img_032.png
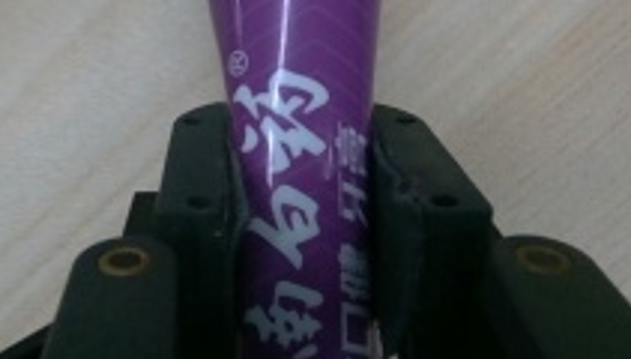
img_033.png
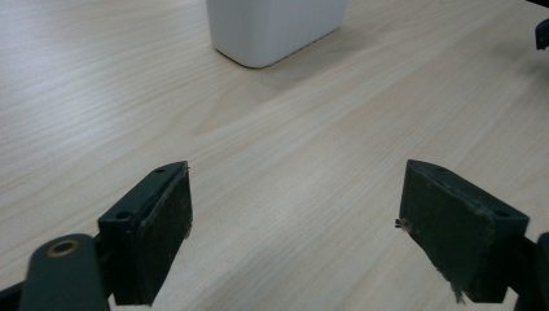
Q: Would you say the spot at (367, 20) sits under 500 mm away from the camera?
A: Yes.
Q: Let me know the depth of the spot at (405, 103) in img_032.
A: Roughly 131 mm from the viewpoint.
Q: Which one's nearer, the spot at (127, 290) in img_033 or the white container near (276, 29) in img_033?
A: The spot at (127, 290) in img_033.
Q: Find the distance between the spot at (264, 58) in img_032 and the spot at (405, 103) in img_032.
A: That's roughly 52 mm.
